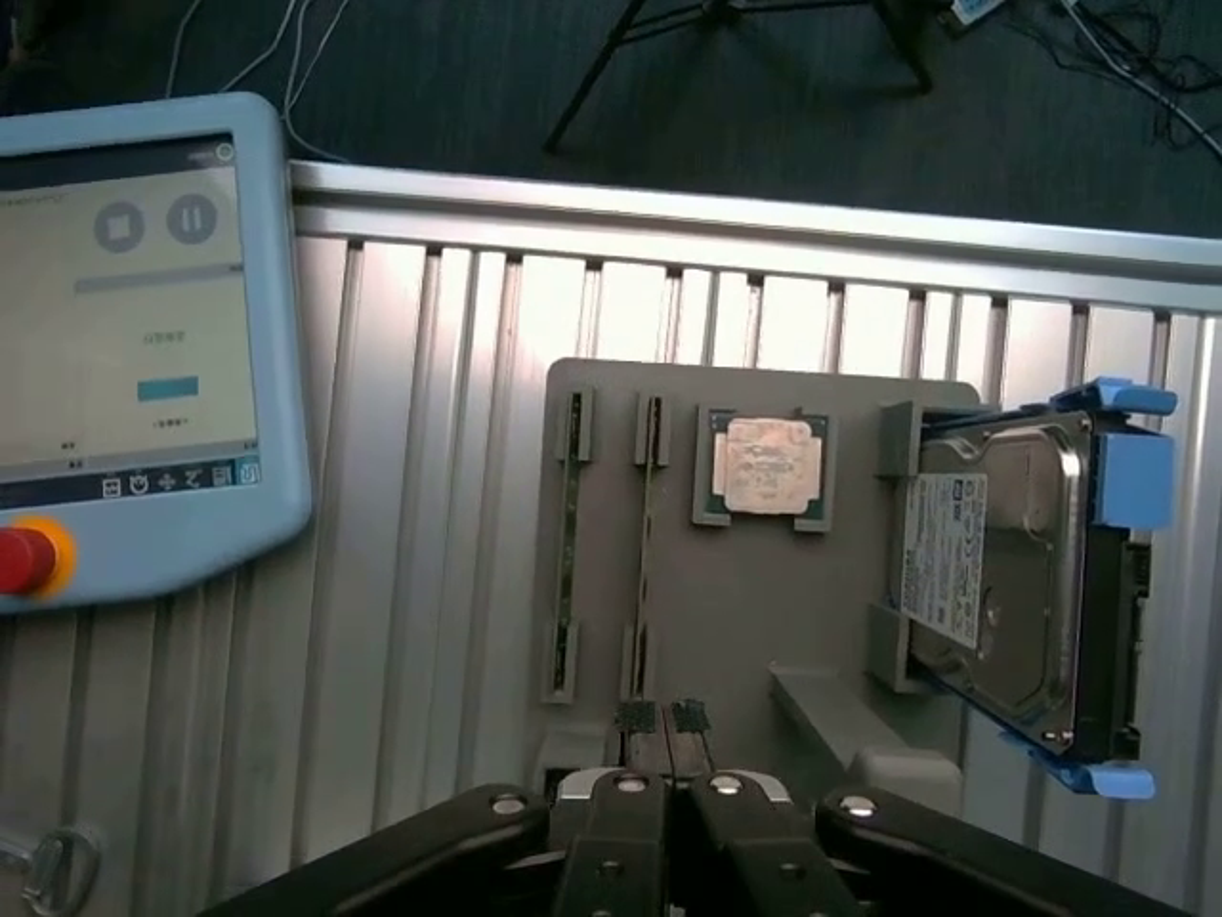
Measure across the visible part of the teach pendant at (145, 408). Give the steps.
Real size ≈ 22.6 cm
Endpoints: (125, 105), (158, 593)
Apparent size = √((158 - 125)² + (593 - 105)²) = 489 px
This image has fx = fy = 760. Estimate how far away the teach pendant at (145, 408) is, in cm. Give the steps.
Depth = focal length × real size / apparent size = 760 × 22.6 / 489 = 35.1 cm
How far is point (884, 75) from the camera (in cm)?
118.6
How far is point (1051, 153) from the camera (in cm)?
118.2
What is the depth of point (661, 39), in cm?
119.8
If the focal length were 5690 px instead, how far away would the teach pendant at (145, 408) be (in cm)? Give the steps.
Depth = focal length × real size / apparent size = 5690 × 22.6 / 489 = 263.0 cm
